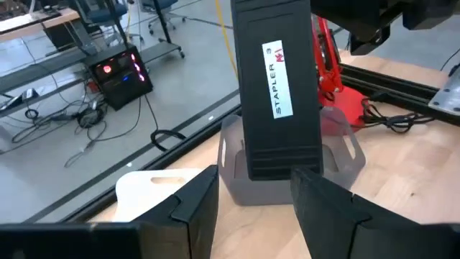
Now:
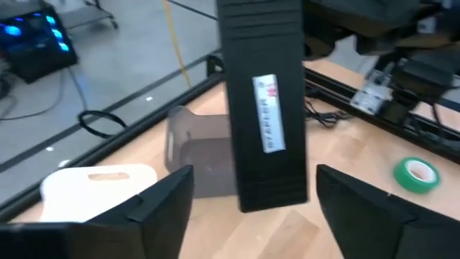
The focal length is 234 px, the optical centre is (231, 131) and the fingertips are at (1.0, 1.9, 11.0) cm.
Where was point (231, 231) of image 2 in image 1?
[285, 243]
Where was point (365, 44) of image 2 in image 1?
[414, 15]
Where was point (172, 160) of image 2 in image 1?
[224, 165]
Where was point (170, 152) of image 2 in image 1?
[223, 158]
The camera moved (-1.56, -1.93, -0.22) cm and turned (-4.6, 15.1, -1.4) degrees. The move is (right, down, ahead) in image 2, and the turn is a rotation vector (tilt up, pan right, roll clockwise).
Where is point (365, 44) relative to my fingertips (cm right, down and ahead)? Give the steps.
In image 1: (414, 15)
Lens distortion: small
Corrected for the turn = (414, 15) rotated by (4.6, -15.1, 1.4) degrees = (337, 14)
Shift in y = 14 - 44 = -30 px
Pixels from centre = 14 - 131 = -117 px
Depth = (focal length * move down - pixels from centre * move ahead) / shift = (234 * (-1.93) - (-117) * (-0.22)) / (-30) = (-451.62 - 25.74) / (-30) = -477.36 / (-30) = 15.9 cm
Right of the camera = (x - centre x) * depth / focal length = (365 - 231) * 15.9 / 234 = 9.1 cm
Down from the camera = (y - centre y) * depth / focal length = (44 - 131) * 15.9 / 234 = -5.9 cm
Offset = (right, down, depth) - fingertips = (9.1, -5.9, 15.9) - (1.0, 1.9, 11.0) = (8.1, -7.8, 4.9) cm
Would the fingertips close on that exact spot? no
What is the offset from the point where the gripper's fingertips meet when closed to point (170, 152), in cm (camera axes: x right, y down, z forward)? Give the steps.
In image 1: (223, 158)
Lens distortion: small
Corrected for the turn = (223, 158) rotated by (4.6, -15.1, 1.4) degrees = (159, 139)
Shift in y = 139 - 152 = -13 px
Pixels from centre = 139 - 131 = 8 px
Depth = (focal length * move down - pixels from centre * move ahead) / shift = (234 * (-1.93) - 8 * (-0.22)) / (-13) = (-451.62 - (-1.76)) / (-13) = -449.86 / (-13) = 34.6 cm
Right of the camera = (x - centre x) * depth / focal length = (170 - 231) * 34.6 / 234 = -9.0 cm
Down from the camera = (y - centre y) * depth / focal length = (152 - 131) * 34.6 / 234 = 3.1 cm
Offset = (right, down, depth) - fingertips = (-9.0, 3.1, 34.6) - (1.0, 1.9, 11.0) = (-10.0, 1.2, 23.6) cm
Would the fingertips close on that exact spot? no
